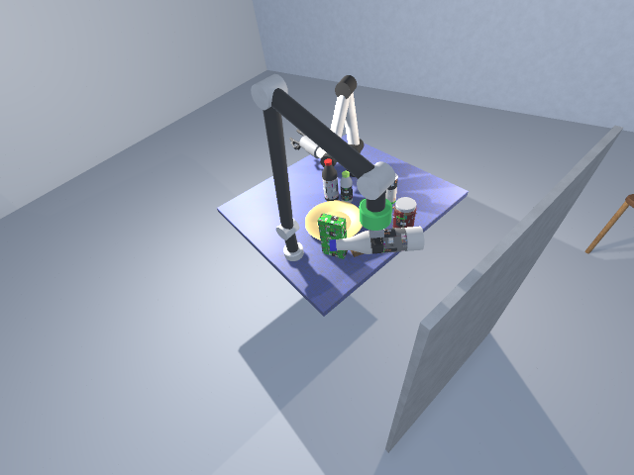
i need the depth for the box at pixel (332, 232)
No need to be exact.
4 ft or so.

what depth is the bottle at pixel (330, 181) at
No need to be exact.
Approximately 4 ft.

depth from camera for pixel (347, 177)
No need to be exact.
Estimated at 4 ft.

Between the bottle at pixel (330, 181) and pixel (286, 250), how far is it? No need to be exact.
roughly 1 ft

